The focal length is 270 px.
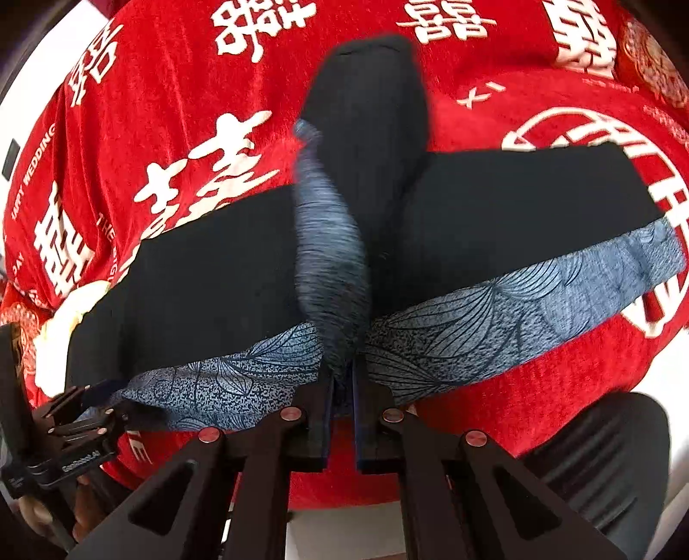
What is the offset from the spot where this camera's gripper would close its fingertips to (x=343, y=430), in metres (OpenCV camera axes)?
(-0.003, 0.040, 0.006)

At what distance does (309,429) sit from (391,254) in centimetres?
9.9

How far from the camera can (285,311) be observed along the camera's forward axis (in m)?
0.144

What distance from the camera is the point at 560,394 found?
0.348 feet

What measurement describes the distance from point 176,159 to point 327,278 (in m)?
0.466

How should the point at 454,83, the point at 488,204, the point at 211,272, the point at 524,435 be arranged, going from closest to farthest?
1. the point at 524,435
2. the point at 488,204
3. the point at 211,272
4. the point at 454,83

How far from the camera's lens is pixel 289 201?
182mm

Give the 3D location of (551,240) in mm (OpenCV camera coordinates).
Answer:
(113, -29, 113)

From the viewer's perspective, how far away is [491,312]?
115 mm

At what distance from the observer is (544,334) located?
107 mm

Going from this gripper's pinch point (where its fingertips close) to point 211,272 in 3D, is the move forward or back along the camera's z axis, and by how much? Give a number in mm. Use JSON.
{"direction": "forward", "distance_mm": 49}

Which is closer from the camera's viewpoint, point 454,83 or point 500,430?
point 500,430

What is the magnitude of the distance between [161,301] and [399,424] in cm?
21.1

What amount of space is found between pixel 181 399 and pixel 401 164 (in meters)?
0.203

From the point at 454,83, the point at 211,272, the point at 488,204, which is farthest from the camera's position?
the point at 454,83

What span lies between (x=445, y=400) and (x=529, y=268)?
0.082m

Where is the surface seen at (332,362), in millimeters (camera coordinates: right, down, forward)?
(-6, 29, 109)

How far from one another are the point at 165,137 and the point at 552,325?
1.910ft

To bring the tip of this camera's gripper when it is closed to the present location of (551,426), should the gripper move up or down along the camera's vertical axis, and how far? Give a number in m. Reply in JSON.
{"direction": "down", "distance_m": 0.038}

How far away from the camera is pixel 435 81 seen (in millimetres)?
330

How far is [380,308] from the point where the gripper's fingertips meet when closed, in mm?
33

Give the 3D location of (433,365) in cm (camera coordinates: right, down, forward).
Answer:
(4.1, 3.4, 12.0)

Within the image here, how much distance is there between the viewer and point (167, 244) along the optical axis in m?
0.222

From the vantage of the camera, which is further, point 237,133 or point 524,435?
point 237,133

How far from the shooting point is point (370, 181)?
149 millimetres

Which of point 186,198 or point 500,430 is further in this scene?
point 186,198

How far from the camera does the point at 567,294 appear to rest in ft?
0.340
